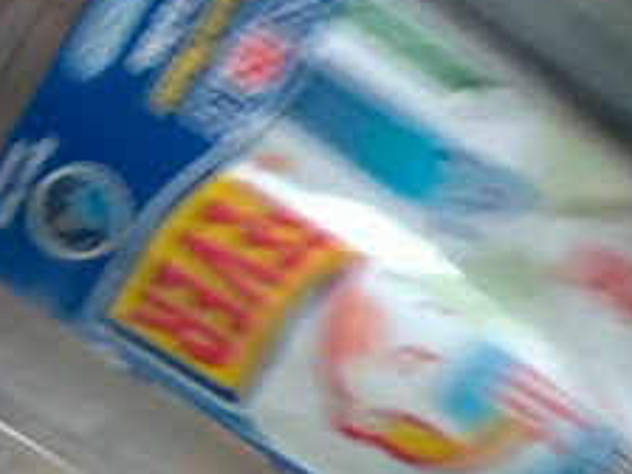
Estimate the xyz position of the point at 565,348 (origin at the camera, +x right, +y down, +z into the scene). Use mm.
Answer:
(51, 23, 182)

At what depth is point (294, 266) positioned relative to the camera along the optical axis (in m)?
0.202

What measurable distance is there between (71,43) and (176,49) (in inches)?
0.98

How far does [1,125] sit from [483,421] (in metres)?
0.151

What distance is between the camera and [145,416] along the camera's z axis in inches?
10.08

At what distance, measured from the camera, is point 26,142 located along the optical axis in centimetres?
22.1

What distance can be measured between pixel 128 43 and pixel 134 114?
0.051 feet

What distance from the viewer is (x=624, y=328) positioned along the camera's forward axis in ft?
0.585

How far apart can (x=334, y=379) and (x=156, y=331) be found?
0.137ft

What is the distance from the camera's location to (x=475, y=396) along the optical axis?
0.638 feet

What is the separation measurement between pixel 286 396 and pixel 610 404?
71 mm

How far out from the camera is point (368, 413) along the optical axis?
0.201m

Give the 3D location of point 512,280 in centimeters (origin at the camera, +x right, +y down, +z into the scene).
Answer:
(4.1, 0.9, 18.5)

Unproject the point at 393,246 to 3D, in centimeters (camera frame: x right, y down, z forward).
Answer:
(1.7, 0.2, 19.7)

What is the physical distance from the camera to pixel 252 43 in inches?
8.05

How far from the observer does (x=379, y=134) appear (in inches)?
7.55

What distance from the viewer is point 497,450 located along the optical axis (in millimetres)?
196
